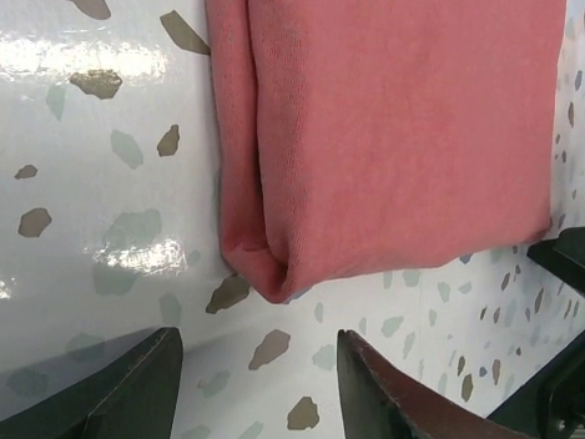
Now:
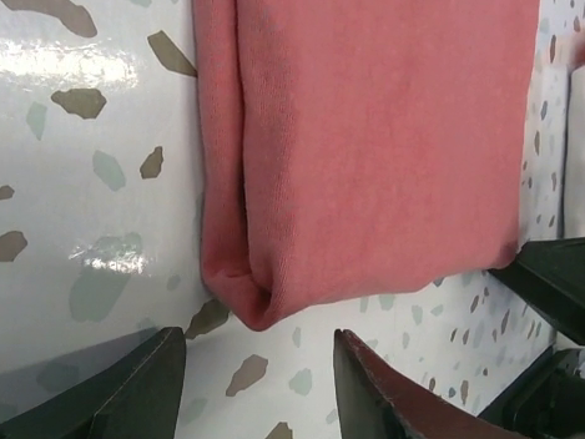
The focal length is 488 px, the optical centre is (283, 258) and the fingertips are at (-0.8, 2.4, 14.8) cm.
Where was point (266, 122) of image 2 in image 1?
[278, 97]
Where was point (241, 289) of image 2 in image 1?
[259, 263]
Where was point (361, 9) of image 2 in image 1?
out of view
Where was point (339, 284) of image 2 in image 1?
[357, 257]
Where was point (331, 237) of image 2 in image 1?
[347, 210]
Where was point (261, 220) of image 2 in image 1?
[275, 193]
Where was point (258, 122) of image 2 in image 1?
[271, 97]
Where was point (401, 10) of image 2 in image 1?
out of view
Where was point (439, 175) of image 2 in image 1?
[462, 148]
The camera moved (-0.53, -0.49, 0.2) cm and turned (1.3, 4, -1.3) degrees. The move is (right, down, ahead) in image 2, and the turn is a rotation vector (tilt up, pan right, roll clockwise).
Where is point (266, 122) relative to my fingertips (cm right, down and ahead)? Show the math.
Match in image 1: (278, 97)
Lens distortion: small
Without the rotation = (278, 97) rotated by (-1.3, -4, 1.3) degrees = (248, 108)
Shift in x = 248 - 266 = -18 px
Pixels from centre = 248 - 283 = -35 px
Depth = (focal length * move right - pixels from centre * move ahead) / shift = (488 * (-0.53) - (-35) * 0.2) / (-18) = (-258.64 - (-7)) / (-18) = -251.64 / (-18) = 14.0 cm
Right of the camera = (x - centre x) * depth / focal length = (266 - 283) * 14.0 / 488 = -0.5 cm
Down from the camera = (y - centre y) * depth / focal length = (122 - 258) * 14.0 / 488 = -3.9 cm
Offset = (right, down, depth) - fingertips = (-0.5, -3.9, 14.0) - (-0.8, 2.4, 14.8) = (0.3, -6.3, -0.8) cm
Between the fingers? no
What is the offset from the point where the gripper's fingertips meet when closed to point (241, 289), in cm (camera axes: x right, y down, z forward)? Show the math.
Match in image 1: (259, 263)
Lens distortion: small
Without the rotation = (259, 263) rotated by (-1.3, -4, 1.3) degrees = (224, 273)
Shift in x = 224 - 241 = -17 px
Pixels from centre = 224 - 283 = -59 px
Depth = (focal length * move right - pixels from centre * move ahead) / shift = (488 * (-0.53) - (-59) * 0.2) / (-17) = (-258.64 - (-11.8)) / (-17) = -246.84 / (-17) = 14.5 cm
Right of the camera = (x - centre x) * depth / focal length = (241 - 283) * 14.5 / 488 = -1.2 cm
Down from the camera = (y - centre y) * depth / focal length = (289 - 258) * 14.5 / 488 = 0.9 cm
Offset = (right, down, depth) - fingertips = (-1.2, 0.9, 14.5) - (-0.8, 2.4, 14.8) = (-0.4, -1.5, -0.3) cm
Between the fingers? maybe
